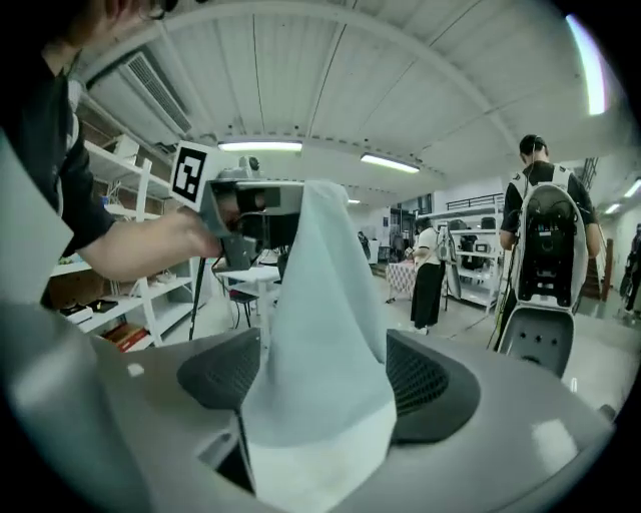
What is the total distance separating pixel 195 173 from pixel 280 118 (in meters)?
2.50

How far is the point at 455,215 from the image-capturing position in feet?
8.29

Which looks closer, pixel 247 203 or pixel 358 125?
pixel 247 203

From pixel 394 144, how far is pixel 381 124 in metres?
0.59

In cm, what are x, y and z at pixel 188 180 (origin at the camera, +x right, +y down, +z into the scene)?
(-12.7, -7.4, 10.9)

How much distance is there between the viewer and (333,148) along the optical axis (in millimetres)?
2256

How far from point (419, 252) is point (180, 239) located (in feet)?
6.87

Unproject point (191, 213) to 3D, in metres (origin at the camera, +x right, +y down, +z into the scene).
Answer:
(-0.140, -0.047, 0.132)

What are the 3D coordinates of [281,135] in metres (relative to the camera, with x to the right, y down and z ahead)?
(-0.631, -2.001, 2.055)

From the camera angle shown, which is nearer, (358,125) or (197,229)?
(197,229)

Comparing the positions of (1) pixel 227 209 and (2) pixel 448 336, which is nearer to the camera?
(1) pixel 227 209

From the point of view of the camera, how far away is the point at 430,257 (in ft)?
5.26

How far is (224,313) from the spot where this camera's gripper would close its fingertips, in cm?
261.8

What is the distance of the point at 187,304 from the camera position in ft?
6.18

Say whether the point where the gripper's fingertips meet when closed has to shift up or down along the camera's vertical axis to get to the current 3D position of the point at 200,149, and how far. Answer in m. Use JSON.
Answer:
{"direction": "up", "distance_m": 0.154}

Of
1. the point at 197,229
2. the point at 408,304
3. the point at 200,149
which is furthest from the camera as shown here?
the point at 408,304

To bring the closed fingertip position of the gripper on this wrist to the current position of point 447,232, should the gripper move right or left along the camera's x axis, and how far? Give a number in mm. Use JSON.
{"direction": "right", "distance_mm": 1540}

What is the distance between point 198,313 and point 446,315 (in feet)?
13.22

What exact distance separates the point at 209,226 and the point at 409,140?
10.224 ft

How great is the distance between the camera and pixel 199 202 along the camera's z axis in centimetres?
11.8

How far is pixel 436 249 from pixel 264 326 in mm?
2119

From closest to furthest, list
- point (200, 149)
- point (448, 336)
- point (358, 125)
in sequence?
point (200, 149) < point (448, 336) < point (358, 125)

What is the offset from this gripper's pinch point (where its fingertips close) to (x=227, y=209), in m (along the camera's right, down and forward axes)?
(-0.084, -0.100, 0.025)

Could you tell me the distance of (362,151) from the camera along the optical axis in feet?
7.75

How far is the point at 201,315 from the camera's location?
1.93 meters

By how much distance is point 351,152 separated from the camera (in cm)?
232.9

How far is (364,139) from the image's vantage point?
213.5 centimetres
